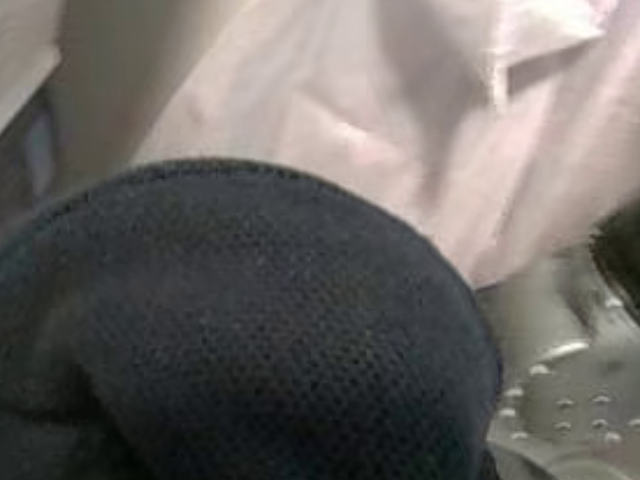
(1) checking depth order, the spot at pixel (532,233) or the spot at pixel (209,332) nearer the camera?
1) the spot at pixel (532,233) 2) the spot at pixel (209,332)
Solution: 2
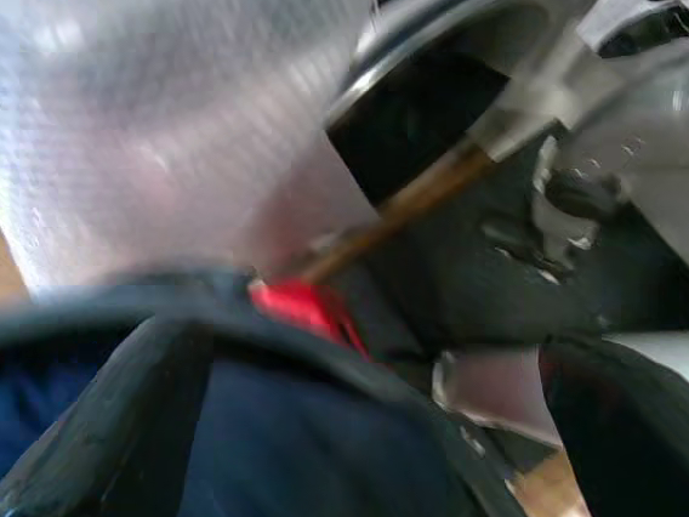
(2) checking depth order, the spot at pixel (30,511) or the spot at pixel (129,179) nearer the camera?
1) the spot at pixel (30,511) 2) the spot at pixel (129,179)
Solution: 1
